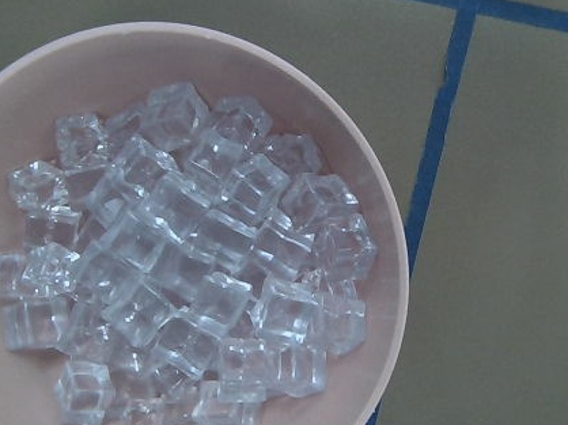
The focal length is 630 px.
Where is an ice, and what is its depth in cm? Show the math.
Location: (83, 387)
Edges: (56, 393), (113, 393)
Span in the image = 113 − 56 = 57 px
Actual span ≈ 2.7 cm
Depth = focal length × actual span ÷ span in the image = 630 × 2.7 ÷ 57 = 29.8 cm
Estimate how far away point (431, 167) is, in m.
0.332
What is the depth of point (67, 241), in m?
0.297
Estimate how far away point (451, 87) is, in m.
0.329
